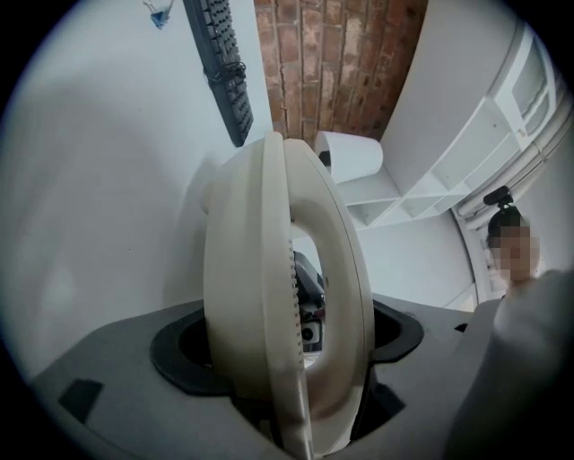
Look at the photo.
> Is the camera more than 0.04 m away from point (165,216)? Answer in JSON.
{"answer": true}
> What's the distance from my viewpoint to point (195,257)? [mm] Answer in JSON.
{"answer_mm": 131}
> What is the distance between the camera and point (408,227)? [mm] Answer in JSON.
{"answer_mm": 972}
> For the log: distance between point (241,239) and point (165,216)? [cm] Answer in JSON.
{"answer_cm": 9.2}
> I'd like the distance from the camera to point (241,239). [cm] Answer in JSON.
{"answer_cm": 6.3}
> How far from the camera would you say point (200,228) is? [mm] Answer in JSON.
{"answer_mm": 145}
